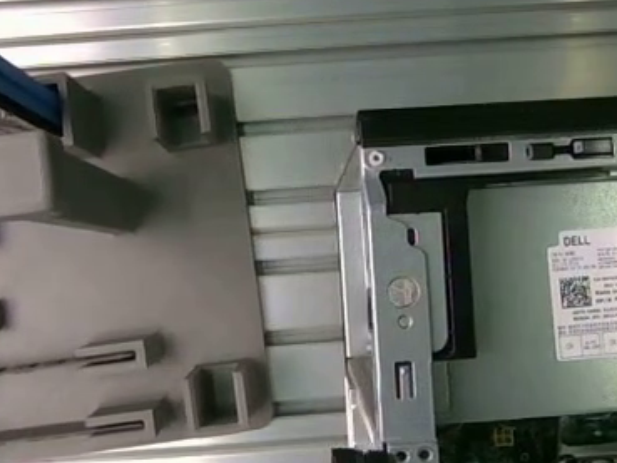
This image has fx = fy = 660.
> The spot at x=335, y=137 — depth? I need it in inches. Round it.
15 inches
> Checking: how far is the grey fixture plate at pixel x=121, y=249 from my camera right now? I need it in inches. Round it.
14 inches
> Along the viewing direction, how far away is the spot at x=263, y=458? I need it in inches. Round it.
15 inches
> Does the gap between the lens and the spot at x=254, y=142 exceed 9 inches? Reply YES or NO.
YES
> How far is the grey fixture plate at pixel x=121, y=249 away from the spot at x=134, y=71? I need it in inches. Round it.
4 inches
> Depth to the spot at x=134, y=71, please. I need it in inches. Round it.
15 inches
> What's the camera depth reading for the spot at x=71, y=376? I need it in inches. Round it.
14 inches
